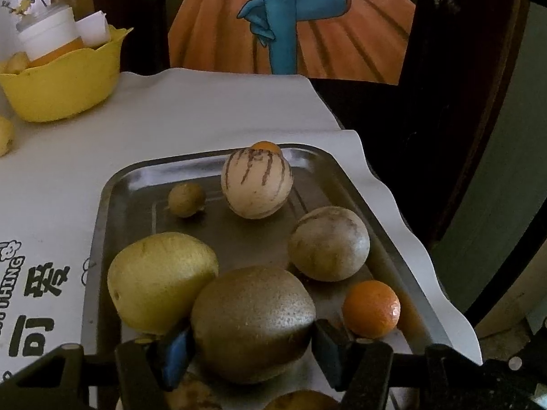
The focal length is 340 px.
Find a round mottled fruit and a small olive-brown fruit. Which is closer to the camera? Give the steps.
Round mottled fruit: at (328, 243), depth ≈ 19.1 cm
Small olive-brown fruit: at (186, 199), depth ≈ 24.0 cm
Depths: 19.1 < 24.0
Closer: round mottled fruit
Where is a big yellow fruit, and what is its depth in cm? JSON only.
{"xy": [159, 278], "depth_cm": 15.0}
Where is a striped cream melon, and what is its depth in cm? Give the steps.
Location: (256, 182)
Endpoints: (244, 148), (270, 215)
Apparent size = √((270 − 244)² + (215 − 148)²) = 72 px
Real size ≈ 5.1 cm
Depth = focal length × real size ÷ apparent size = 340 × 5.1 ÷ 72 = 24.1 cm
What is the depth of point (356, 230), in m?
0.19
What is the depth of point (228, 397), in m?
0.16
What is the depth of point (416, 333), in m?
0.18
